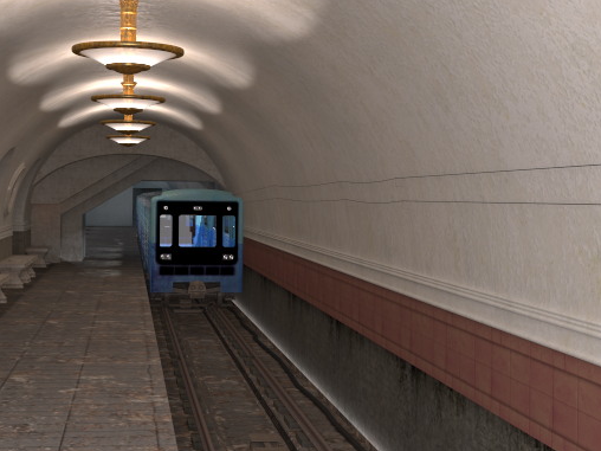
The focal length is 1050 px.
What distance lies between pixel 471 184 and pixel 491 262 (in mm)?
638

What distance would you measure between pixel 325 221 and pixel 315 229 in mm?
956

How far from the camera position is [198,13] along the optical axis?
36.8 feet

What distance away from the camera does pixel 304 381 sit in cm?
1708

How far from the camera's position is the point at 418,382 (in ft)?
35.4

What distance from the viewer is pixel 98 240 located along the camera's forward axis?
4412 centimetres

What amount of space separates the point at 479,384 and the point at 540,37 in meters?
3.59

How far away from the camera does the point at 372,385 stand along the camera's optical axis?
42.0 ft

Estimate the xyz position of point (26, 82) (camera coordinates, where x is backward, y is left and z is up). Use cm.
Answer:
(-1483, 392, 205)

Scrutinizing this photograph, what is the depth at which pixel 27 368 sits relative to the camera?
11.7 m

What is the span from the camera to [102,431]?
28.6ft

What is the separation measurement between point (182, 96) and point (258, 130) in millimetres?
2904

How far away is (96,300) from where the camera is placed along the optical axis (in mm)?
19474

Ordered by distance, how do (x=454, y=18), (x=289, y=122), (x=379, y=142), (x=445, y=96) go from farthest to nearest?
(x=289, y=122), (x=379, y=142), (x=445, y=96), (x=454, y=18)

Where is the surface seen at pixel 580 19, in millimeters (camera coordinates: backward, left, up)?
(-5395, -1430, 1054)

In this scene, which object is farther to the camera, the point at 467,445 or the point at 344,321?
the point at 344,321

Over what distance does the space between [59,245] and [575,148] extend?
81.8ft

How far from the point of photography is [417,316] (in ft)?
34.4

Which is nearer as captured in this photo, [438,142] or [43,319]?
[438,142]

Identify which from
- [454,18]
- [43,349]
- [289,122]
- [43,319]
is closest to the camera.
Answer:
[454,18]

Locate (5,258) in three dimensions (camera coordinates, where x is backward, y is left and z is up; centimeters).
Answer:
(-2330, 661, -74)

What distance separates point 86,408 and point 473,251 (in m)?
3.81

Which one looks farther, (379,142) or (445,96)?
(379,142)
